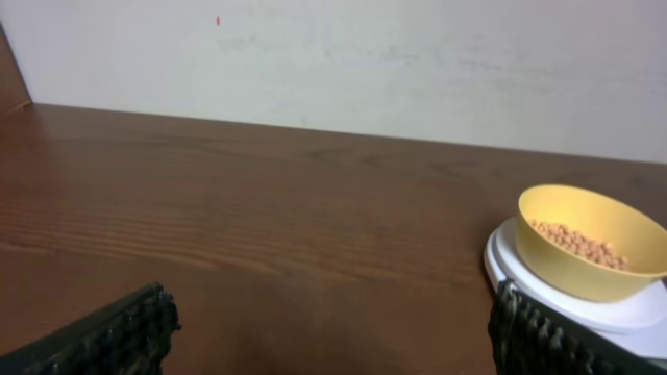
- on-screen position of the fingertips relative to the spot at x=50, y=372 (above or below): above
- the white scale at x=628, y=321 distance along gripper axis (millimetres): 120
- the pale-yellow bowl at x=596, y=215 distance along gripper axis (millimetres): 210
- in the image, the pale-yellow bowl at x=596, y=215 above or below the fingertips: above
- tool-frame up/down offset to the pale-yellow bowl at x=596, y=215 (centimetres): down 9.4
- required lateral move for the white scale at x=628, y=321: right
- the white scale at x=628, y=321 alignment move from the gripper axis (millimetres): right 230 and down 138
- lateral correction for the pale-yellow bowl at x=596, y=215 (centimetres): right 25.2
